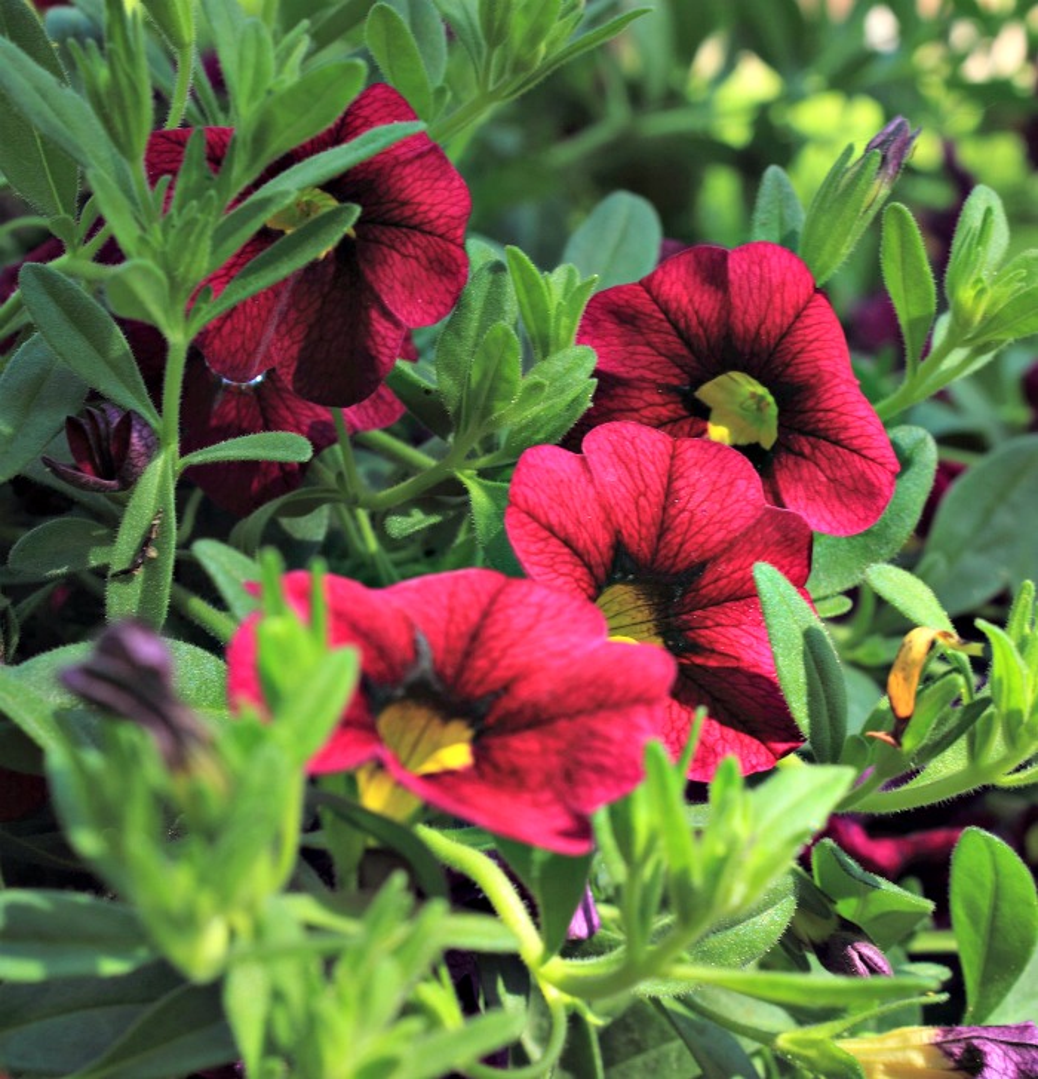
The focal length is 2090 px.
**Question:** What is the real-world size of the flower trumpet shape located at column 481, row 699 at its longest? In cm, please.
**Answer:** 3.0 centimetres

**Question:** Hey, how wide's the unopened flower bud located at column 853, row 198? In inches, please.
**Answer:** 0.2 inches

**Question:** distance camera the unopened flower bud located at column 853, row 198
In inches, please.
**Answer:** 7.3 inches

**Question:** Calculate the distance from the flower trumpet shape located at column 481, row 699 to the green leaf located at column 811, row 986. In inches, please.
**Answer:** 1.2 inches

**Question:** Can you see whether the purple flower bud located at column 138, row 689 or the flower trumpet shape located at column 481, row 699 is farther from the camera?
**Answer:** the flower trumpet shape

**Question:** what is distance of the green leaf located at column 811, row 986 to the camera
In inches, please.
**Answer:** 5.5 inches

